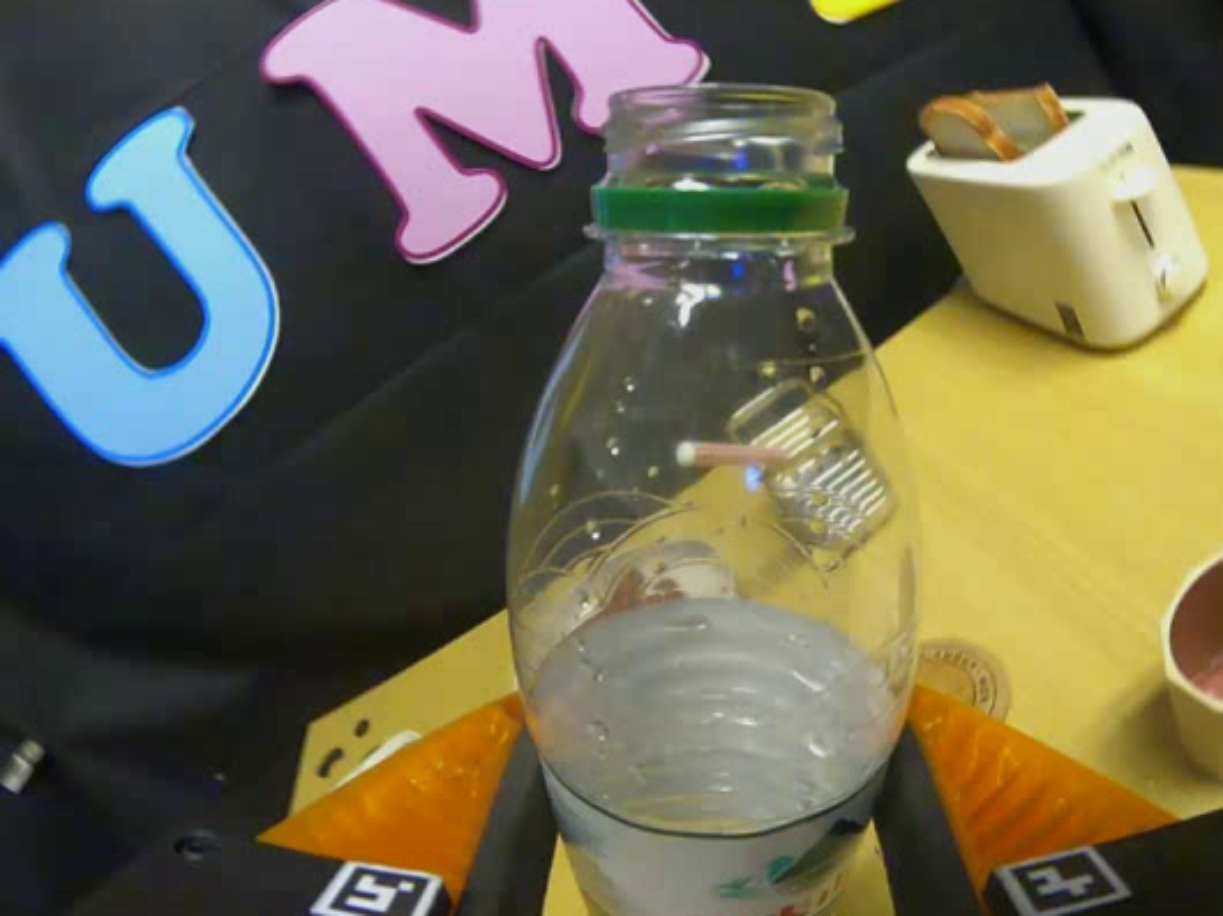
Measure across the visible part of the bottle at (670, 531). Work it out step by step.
Physical size ≈ 5.5 cm
Edges: (511, 531), (914, 531)
Size in the image = 914 − 511 = 403 px
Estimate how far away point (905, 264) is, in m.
0.80
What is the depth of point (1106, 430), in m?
0.46
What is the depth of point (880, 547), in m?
0.10
